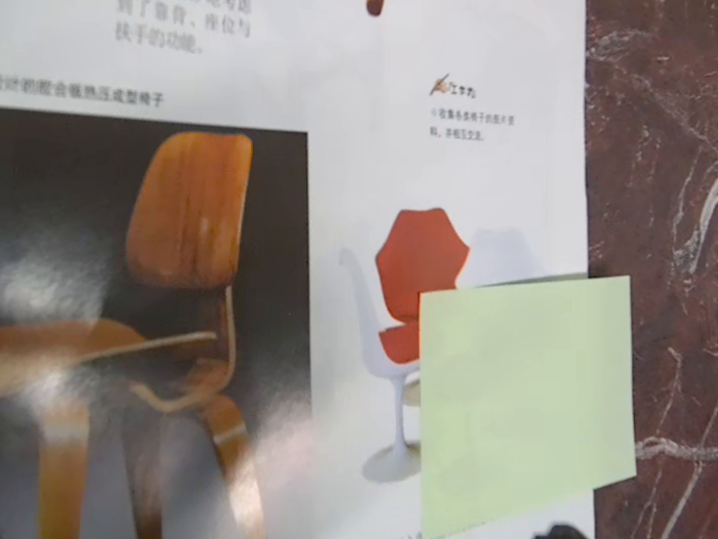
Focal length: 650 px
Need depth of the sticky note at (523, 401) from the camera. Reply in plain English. The camera sees the sticky note at (523, 401) at a depth of 17.5 cm.
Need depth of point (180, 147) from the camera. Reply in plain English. The camera sees point (180, 147) at a depth of 11.0 cm.
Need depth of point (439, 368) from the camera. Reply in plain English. The camera sees point (439, 368) at a depth of 15.5 cm.
